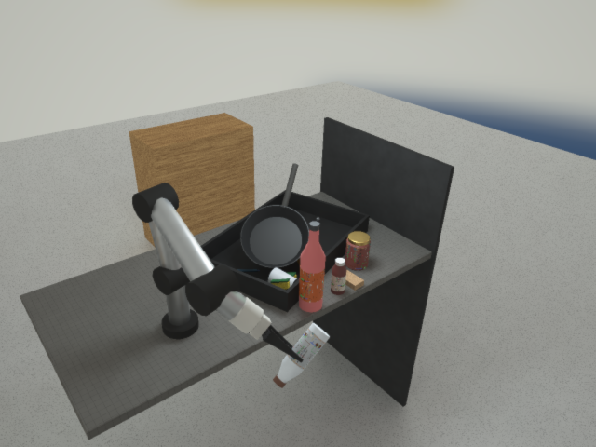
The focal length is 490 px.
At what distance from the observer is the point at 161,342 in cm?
140.4

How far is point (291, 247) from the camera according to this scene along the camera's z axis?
1.712m

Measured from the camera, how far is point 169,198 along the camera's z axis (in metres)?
1.263

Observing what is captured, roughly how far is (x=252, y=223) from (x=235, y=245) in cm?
16.3

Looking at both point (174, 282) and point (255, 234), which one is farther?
point (255, 234)

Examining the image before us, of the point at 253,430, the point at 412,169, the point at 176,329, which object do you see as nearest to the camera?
the point at 176,329

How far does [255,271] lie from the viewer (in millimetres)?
1706

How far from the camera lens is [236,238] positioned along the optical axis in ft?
6.143

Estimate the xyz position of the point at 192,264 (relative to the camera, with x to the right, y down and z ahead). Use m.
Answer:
(-0.236, 0.093, 1.089)

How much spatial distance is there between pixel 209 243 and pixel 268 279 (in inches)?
11.00

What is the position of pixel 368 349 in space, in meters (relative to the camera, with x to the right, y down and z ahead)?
(0.341, 0.613, 2.365)

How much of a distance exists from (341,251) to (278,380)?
74.8 centimetres

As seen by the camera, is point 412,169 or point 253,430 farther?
point 253,430

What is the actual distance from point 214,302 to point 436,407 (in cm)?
165.8

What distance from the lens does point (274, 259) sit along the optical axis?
1694 millimetres

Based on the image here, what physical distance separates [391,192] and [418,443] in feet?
3.635

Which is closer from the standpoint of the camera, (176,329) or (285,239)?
(176,329)

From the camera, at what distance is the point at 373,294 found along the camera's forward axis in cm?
220.7

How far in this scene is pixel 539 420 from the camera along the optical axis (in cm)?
223.9

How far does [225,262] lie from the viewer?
1756mm

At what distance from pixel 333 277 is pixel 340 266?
4.7 cm

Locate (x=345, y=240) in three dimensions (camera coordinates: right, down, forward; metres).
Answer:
(0.177, 0.063, 1.794)

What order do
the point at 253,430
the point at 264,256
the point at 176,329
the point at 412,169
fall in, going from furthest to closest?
the point at 253,430, the point at 412,169, the point at 264,256, the point at 176,329
